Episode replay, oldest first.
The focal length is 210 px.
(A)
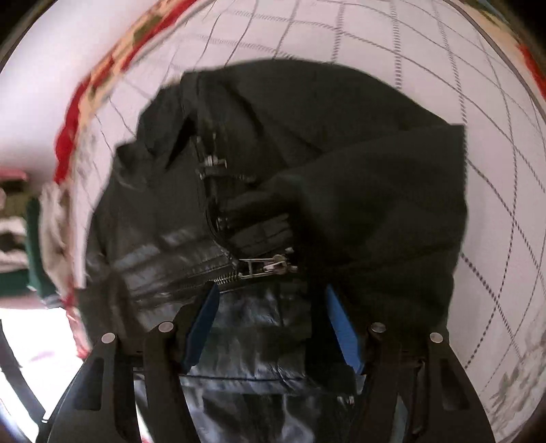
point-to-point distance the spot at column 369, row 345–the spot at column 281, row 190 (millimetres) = 96
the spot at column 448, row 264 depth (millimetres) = 86
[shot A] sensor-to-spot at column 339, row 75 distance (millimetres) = 113
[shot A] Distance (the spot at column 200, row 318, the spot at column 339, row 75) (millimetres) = 173
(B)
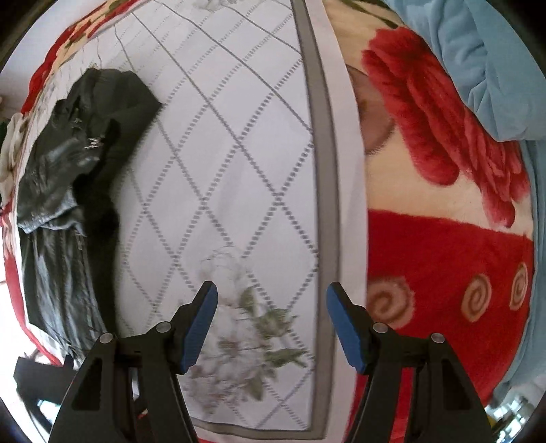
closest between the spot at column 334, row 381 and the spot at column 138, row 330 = spot at column 334, row 381
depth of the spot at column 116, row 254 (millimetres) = 193
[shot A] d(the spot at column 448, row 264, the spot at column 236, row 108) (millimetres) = 180
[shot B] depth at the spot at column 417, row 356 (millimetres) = 55
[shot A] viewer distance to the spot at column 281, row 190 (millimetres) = 125
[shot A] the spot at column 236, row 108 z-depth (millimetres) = 143
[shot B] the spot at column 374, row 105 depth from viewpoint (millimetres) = 146
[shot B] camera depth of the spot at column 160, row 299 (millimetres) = 186
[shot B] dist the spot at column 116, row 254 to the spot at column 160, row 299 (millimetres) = 77
